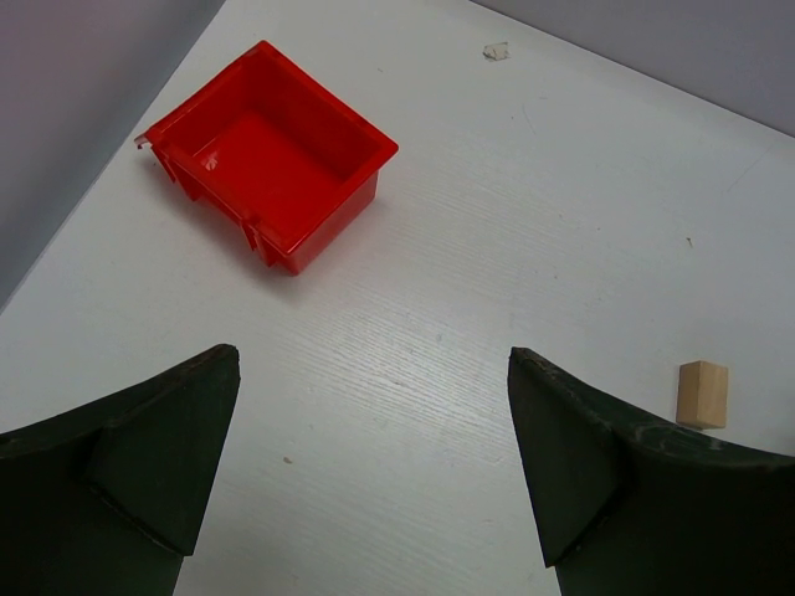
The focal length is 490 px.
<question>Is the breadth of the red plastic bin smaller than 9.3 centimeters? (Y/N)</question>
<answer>N</answer>
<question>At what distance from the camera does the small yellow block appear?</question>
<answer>39 centimeters</answer>
